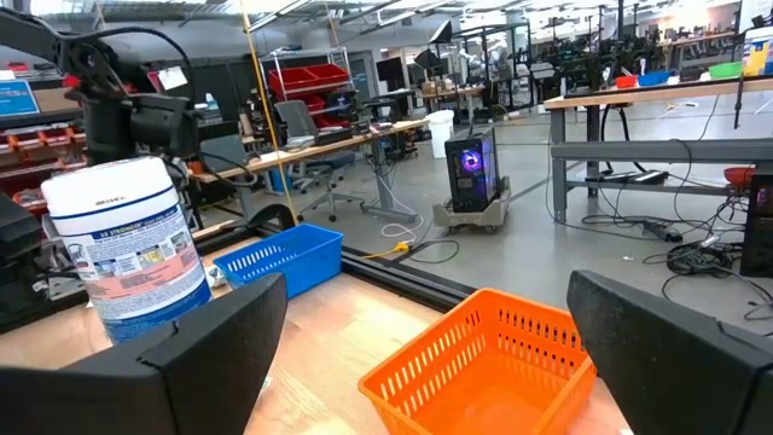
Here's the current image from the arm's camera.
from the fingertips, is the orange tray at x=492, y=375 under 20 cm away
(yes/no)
No.
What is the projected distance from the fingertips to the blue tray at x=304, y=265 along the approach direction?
36.5 cm forward.
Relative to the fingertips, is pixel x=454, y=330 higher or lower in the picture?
Pixel x=454, y=330 is lower in the picture.
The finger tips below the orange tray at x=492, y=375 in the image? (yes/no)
No.
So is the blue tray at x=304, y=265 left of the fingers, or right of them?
Pretty sure it's left.
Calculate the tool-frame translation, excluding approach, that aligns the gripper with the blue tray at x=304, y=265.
Move the gripper 12.2 cm left and 18.2 cm down.
